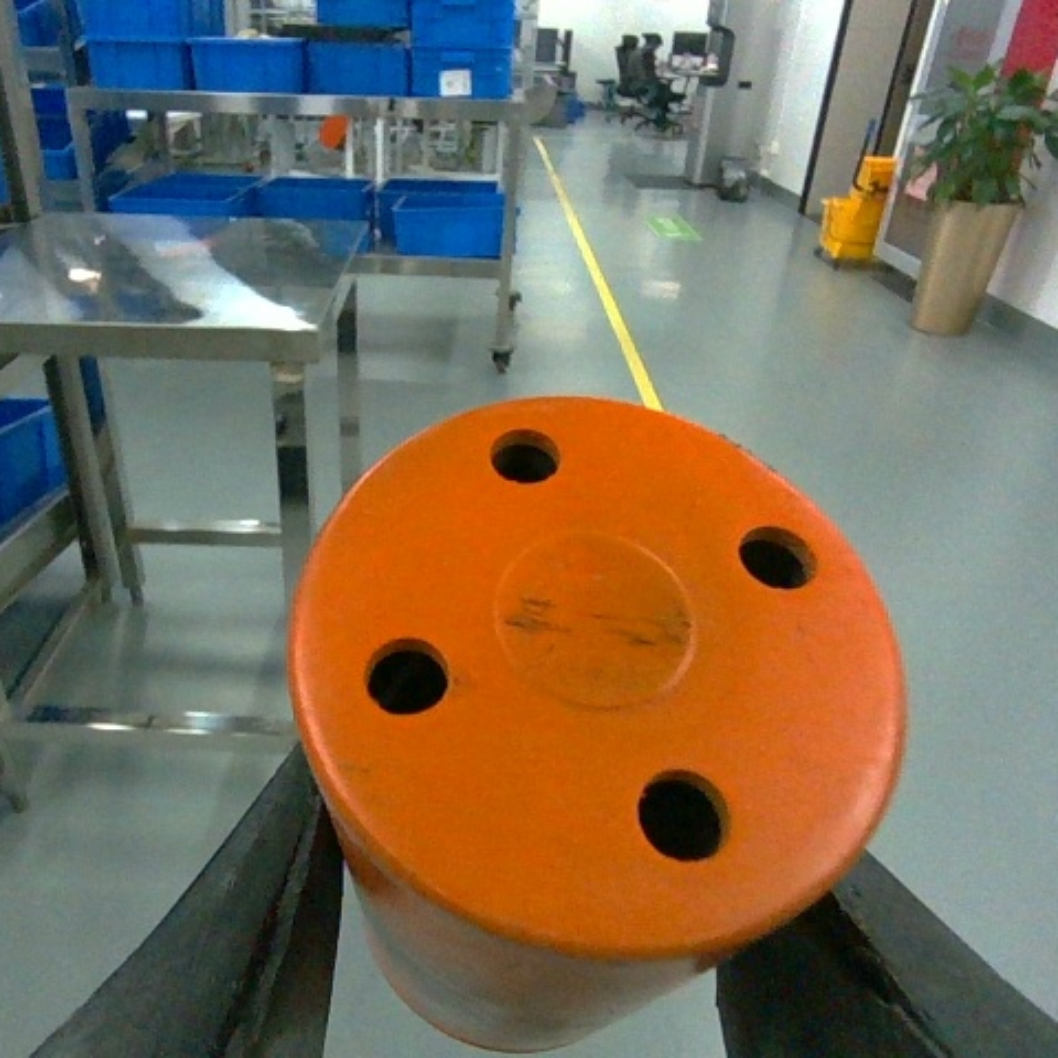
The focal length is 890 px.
| the orange cap at (596,715) distance to camera (cm) | 6.3 |
| object width the orange cap at (596,715) (cm) | 4.4 |
